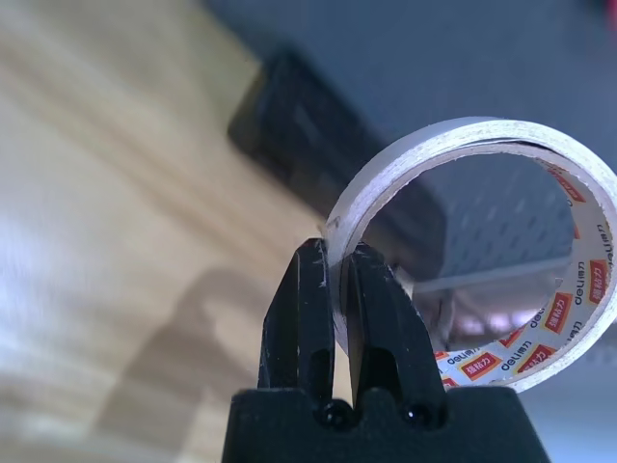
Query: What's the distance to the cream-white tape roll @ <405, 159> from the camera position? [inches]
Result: roughly 4.2 in
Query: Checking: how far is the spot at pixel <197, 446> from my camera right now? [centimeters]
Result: roughly 16.3 cm
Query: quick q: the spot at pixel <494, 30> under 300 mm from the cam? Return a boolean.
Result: true
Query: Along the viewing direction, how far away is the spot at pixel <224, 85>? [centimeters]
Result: roughly 23.3 cm
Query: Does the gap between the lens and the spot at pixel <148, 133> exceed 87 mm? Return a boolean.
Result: true
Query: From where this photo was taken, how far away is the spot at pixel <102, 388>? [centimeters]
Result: roughly 14.6 cm
